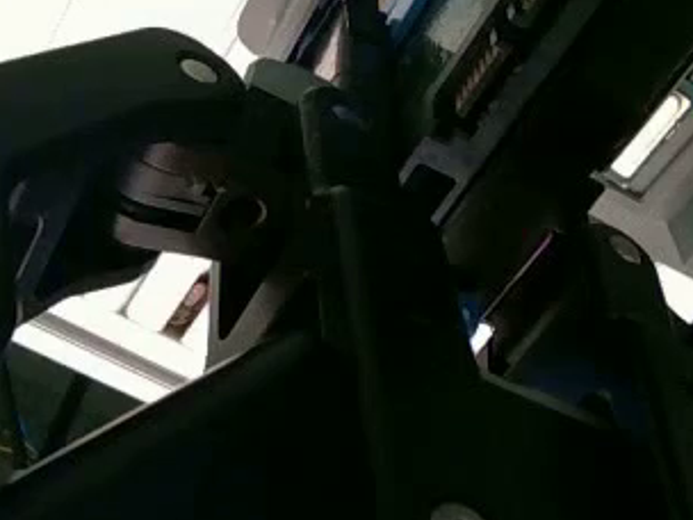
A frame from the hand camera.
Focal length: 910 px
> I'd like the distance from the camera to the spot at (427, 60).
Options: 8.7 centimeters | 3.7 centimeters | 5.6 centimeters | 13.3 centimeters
13.3 centimeters
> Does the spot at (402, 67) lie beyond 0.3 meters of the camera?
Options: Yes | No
No
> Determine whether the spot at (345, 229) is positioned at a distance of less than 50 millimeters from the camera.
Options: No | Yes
No
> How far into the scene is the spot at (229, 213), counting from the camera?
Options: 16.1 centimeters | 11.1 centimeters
11.1 centimeters
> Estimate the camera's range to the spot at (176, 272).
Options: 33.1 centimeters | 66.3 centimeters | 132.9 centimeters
33.1 centimeters
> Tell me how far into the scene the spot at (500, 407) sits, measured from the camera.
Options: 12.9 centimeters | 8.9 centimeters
8.9 centimeters
